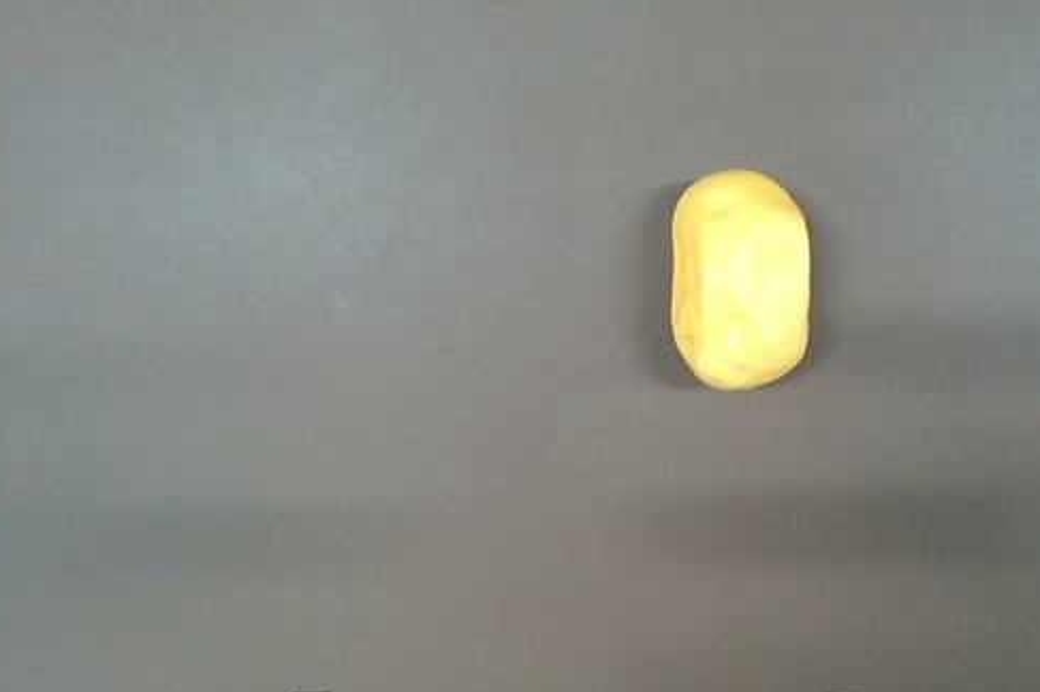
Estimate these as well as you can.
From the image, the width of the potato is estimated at 5.7 cm.
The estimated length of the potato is 9.0 cm.
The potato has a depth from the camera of 33.1 cm.
